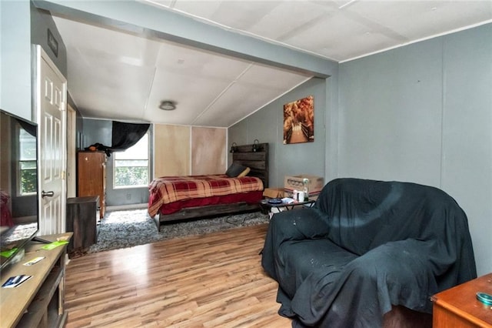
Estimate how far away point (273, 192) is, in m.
4.145
